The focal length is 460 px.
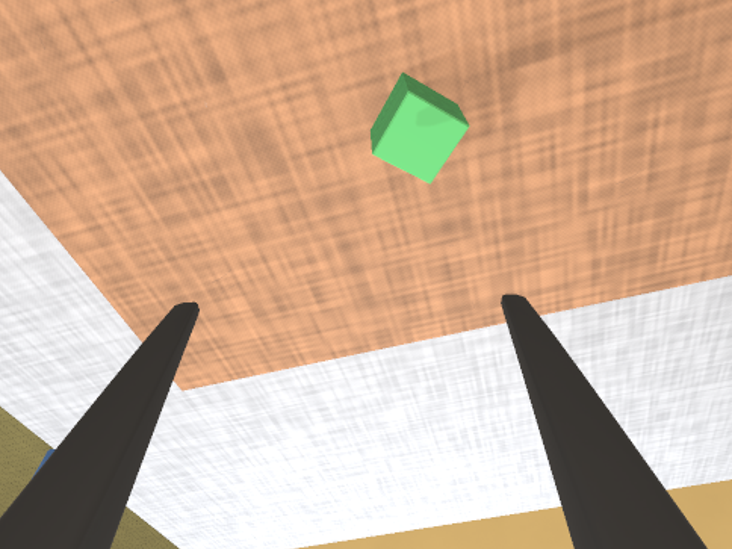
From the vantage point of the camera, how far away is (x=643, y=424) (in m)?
0.388

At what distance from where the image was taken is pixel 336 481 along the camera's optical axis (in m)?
0.432

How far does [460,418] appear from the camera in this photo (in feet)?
1.235

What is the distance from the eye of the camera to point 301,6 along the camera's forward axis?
7.75 inches

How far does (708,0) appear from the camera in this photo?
198 mm

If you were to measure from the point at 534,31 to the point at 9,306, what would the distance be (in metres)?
0.338

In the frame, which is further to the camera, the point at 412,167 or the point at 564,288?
the point at 564,288

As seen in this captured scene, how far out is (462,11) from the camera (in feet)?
0.653

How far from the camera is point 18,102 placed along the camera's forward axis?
0.219m

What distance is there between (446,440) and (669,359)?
183 millimetres

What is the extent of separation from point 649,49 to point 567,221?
0.092 metres

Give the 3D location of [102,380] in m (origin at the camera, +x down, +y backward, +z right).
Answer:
(0.077, -0.339, -0.192)

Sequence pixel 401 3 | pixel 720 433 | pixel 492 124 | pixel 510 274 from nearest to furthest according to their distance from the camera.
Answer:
1. pixel 401 3
2. pixel 492 124
3. pixel 510 274
4. pixel 720 433

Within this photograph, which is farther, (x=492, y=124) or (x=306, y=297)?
(x=306, y=297)

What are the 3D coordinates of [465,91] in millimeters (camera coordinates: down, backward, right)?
(-87, -219, 47)

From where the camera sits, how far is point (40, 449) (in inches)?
67.66

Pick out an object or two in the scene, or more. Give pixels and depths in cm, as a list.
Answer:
- block [418, 129]: 19.8 cm

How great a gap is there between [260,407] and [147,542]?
2368 mm
